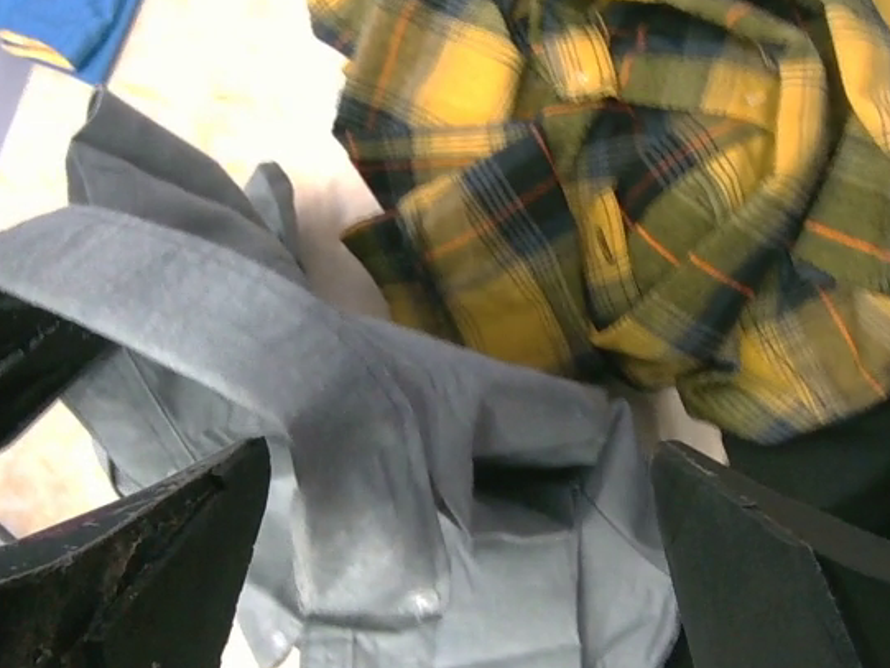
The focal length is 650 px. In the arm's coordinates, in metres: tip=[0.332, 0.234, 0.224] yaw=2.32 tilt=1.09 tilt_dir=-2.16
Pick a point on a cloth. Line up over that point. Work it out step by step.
Cloth: pixel (713, 180)
Spot straight below the gripper: (596, 465)
Offset right in the picture ≈ 0.055 m
Offset up in the picture ≈ 0.117 m
Picture right, in the arm's axes = (cos(yaw), sin(yaw)) = (cos(2.32), sin(2.32)) = (-0.681, 0.732)
Picture up, in the arm's axes = (-sin(yaw), cos(yaw)) = (-0.732, -0.681)
Move = offset right × picture right + offset up × picture up = 0.055 × (-0.681, 0.732) + 0.117 × (-0.732, -0.681) = (-0.123, -0.039) m
Target = tip + move = (0.332, 0.234) + (-0.123, -0.039) = (0.209, 0.195) m
Distance to move = √((-0.123)² + (-0.039)²) = 0.129 m
Lined up before moving (within 0.02 m)? 0.129 ≥ 0.02, so no
